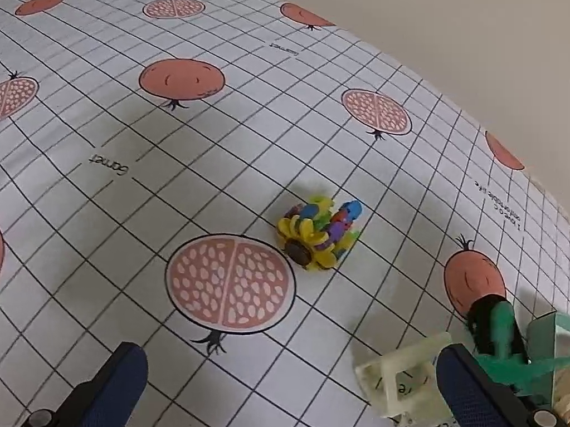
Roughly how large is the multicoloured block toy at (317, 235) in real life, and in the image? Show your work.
Physical span ≈ 4.0 cm
Edge pixels: (313, 269), (322, 196)
Span in pixels = √((322 - 313)² + (269 - 196)²) = 74 px
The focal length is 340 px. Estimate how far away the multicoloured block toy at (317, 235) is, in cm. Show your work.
Depth = focal length · physical span / span in pixels = 340 · 4.0 / 74 = 18.4 cm
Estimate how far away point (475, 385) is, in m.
0.080
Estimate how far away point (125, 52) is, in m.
0.247
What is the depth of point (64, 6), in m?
0.265
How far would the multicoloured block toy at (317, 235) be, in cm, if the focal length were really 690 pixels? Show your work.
Depth = focal length · physical span / span in pixels = 690 · 4.0 / 74 = 37.3 cm
